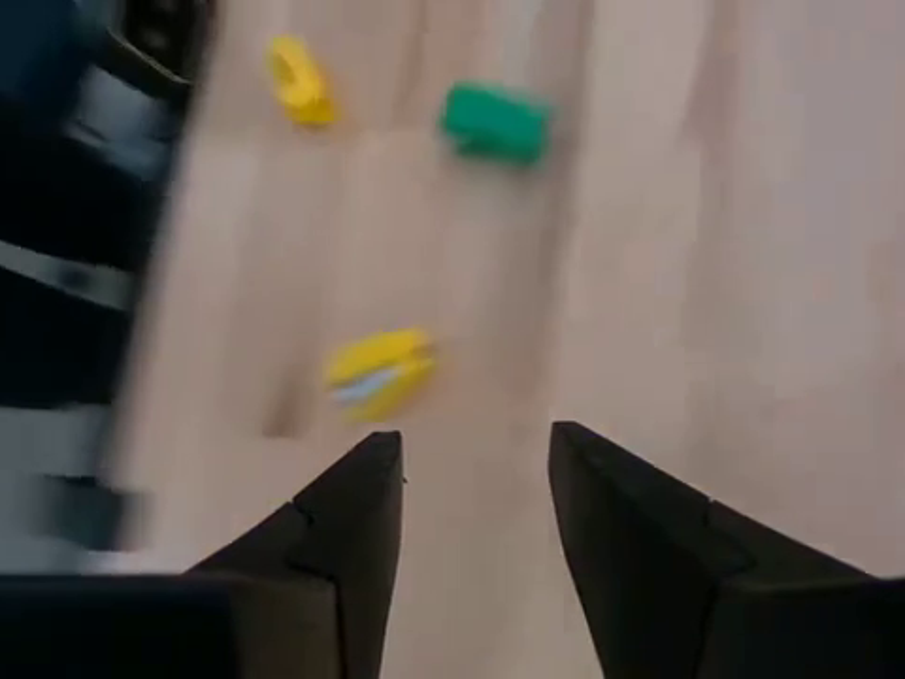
To keep the green block at pixel (494, 119) from colliding with the small yellow clip-like block at pixel (302, 91), which sideways direction in the image should it not be moved, right or left?
Answer:
left
Is the x-value of the green block at pixel (494, 119) larger than that of the small yellow clip-like block at pixel (302, 91) in the image?
Answer:
yes
